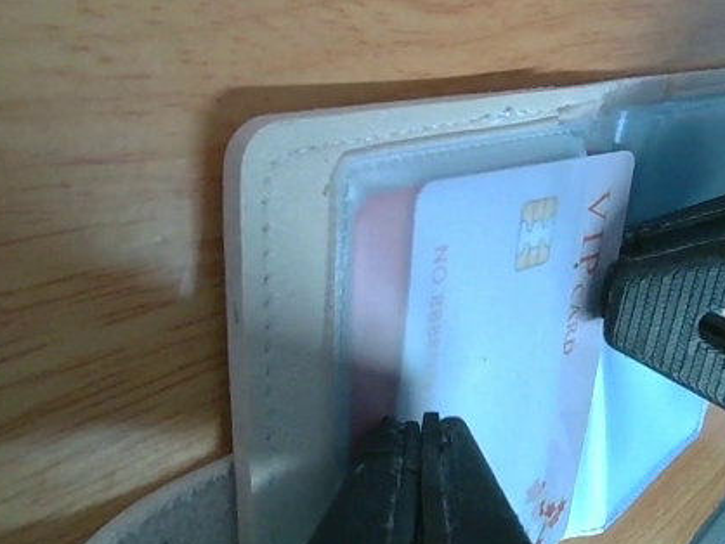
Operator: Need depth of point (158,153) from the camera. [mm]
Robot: 67 mm
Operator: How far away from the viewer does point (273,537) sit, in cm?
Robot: 8.9 cm
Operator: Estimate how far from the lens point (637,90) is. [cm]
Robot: 12.0 cm
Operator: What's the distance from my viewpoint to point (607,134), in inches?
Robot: 4.6 in
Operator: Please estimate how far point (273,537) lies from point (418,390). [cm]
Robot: 2.7 cm
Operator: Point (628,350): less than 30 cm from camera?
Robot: yes
